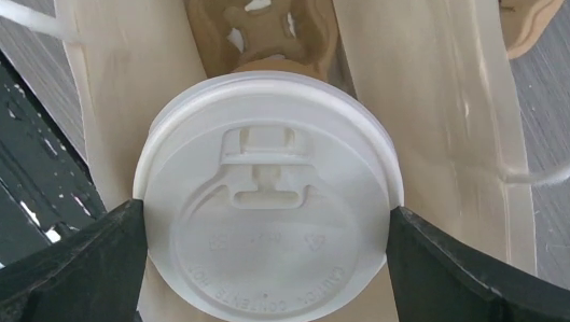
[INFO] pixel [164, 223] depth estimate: 14 centimetres.
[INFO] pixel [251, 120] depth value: 13 centimetres.
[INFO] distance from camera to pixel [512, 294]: 8 centimetres.
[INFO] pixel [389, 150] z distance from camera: 14 centimetres.
